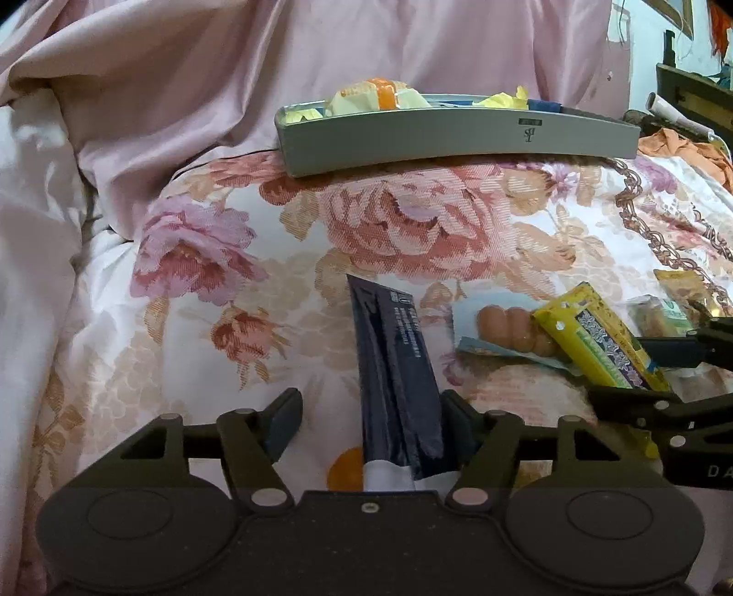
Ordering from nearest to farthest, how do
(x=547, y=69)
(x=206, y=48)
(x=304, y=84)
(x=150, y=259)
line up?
(x=150, y=259) < (x=206, y=48) < (x=304, y=84) < (x=547, y=69)

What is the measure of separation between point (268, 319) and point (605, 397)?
0.194 metres

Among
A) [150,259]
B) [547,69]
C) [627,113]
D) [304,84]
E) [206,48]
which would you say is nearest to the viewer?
[150,259]

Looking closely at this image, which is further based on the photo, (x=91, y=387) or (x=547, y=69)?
(x=547, y=69)

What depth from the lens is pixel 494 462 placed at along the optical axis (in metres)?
0.071

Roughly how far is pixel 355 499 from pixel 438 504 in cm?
1.6

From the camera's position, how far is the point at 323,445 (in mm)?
148

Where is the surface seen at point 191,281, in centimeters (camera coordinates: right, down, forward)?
(-11.4, -2.3, 19.8)

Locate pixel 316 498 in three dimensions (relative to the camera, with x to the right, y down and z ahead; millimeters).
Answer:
(-11, 36, 60)

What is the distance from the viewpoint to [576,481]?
0.057 metres

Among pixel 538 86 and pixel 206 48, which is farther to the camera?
pixel 538 86

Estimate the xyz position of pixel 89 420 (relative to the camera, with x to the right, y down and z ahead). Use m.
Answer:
(-0.172, 0.063, 0.151)

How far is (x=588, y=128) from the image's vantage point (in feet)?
0.711

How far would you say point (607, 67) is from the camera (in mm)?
572

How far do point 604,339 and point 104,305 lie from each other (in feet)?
1.121

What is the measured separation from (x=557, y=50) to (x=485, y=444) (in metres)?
0.773

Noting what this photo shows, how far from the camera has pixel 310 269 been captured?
22.8 centimetres

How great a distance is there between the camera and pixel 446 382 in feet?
0.559

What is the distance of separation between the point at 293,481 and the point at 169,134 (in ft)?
1.146

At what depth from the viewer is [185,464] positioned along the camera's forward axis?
0.218 feet

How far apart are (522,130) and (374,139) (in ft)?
0.379

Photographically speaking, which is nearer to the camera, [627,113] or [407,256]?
[407,256]

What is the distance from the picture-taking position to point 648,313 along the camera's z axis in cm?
18.2
